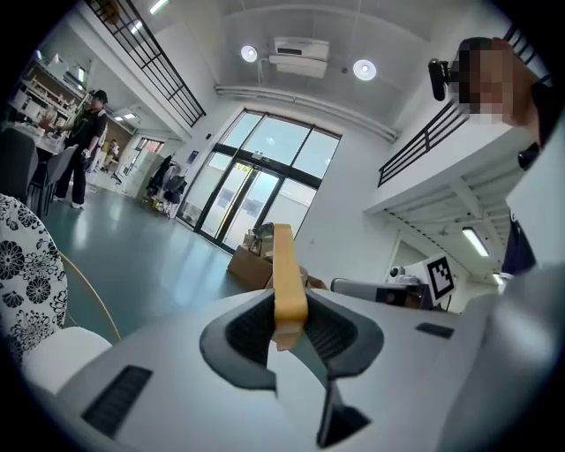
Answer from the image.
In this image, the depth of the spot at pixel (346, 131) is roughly 313.2 centimeters.
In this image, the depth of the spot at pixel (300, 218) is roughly 317.9 centimeters.
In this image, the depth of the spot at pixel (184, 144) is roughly 339.0 centimeters.
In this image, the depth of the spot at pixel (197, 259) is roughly 204.8 centimeters.
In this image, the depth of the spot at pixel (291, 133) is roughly 353.0 centimeters.
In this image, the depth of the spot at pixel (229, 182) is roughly 344.1 centimeters.
